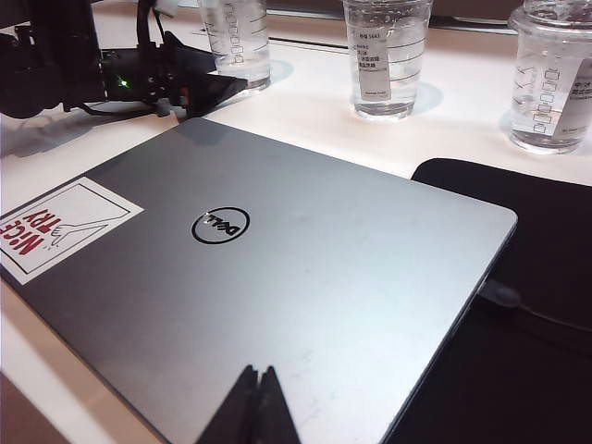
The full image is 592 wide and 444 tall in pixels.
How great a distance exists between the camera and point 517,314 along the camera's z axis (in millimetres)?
227

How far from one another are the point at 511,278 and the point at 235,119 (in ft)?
1.078

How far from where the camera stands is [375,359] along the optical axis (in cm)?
19.5

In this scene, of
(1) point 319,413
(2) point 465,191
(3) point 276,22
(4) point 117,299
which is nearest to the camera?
(1) point 319,413

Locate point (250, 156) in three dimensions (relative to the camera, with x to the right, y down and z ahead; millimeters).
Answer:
(-43, -54, 354)

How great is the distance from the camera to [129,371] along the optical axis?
0.666 ft

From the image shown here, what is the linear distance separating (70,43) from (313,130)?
262mm

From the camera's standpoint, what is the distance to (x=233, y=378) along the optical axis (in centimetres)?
19.4

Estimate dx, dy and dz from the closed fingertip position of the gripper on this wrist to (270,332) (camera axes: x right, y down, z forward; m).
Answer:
(-0.007, 0.019, 0.116)

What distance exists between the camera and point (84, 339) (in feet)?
0.726

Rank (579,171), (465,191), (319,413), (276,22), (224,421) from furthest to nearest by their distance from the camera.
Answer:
(276,22) → (579,171) → (465,191) → (319,413) → (224,421)

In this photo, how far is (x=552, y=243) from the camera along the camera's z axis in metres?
0.266

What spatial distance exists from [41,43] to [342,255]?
381 mm

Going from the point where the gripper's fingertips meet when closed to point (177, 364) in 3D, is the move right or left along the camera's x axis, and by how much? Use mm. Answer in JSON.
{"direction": "left", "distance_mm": 51}

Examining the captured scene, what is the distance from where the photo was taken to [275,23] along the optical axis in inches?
30.49

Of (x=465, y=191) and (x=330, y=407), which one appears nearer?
(x=330, y=407)

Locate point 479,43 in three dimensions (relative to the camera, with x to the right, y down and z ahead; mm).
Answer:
(253, -252, 599)

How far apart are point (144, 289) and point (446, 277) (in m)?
0.170

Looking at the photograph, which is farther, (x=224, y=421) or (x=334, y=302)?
(x=334, y=302)

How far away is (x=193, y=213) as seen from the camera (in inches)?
11.74

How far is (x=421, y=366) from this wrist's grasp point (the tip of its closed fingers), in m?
0.117

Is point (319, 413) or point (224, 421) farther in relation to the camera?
point (319, 413)

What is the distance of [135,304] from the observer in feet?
0.773

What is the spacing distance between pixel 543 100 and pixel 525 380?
23.2cm

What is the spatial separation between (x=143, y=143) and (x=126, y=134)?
0.252 ft

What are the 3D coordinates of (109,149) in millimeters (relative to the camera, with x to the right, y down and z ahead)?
(-195, -72, 429)

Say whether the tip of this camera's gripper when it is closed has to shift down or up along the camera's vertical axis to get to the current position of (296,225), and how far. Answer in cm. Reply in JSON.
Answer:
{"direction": "up", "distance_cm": 3.4}
